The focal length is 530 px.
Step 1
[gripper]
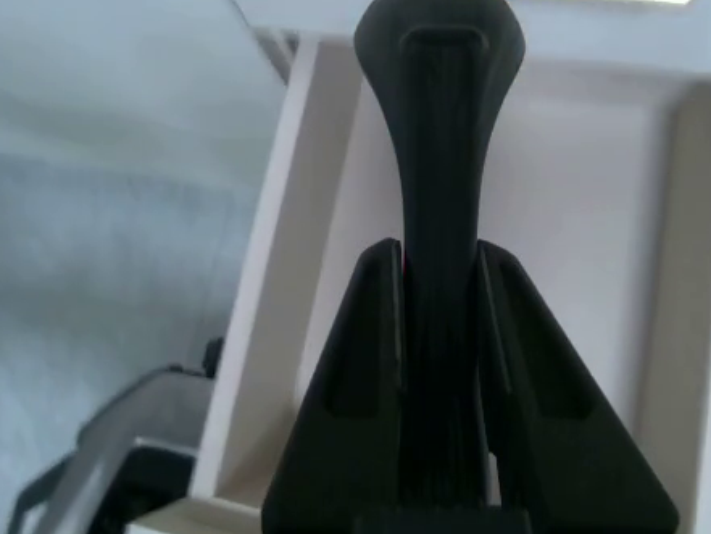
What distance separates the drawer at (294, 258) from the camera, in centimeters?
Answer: 46.3
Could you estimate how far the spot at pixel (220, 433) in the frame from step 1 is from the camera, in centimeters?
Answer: 39.3
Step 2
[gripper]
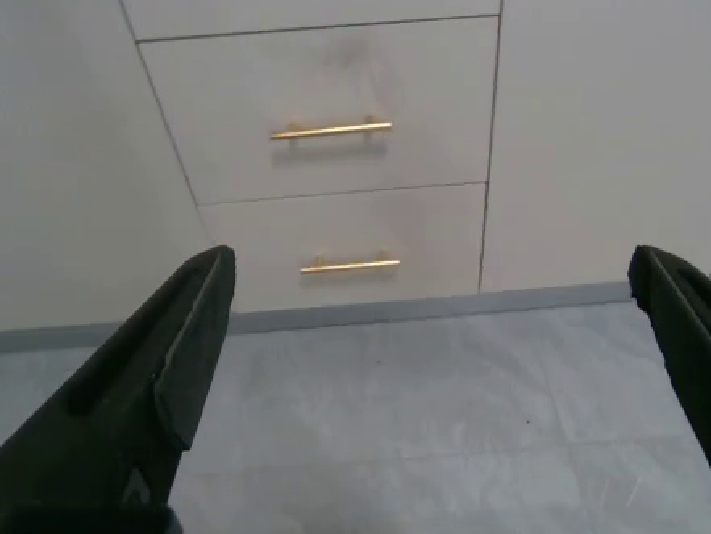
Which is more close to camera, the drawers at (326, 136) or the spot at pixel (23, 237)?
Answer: drawers at (326, 136)
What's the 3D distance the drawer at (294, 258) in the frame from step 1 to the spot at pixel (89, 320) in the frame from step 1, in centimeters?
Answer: 77.7
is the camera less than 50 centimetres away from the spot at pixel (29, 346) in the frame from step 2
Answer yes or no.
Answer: No.
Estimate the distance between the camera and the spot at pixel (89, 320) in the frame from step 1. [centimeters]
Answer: 107.3
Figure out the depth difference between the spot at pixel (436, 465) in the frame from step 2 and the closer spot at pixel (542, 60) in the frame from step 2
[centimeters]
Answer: 12.9
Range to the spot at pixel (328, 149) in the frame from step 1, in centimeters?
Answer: 49.4
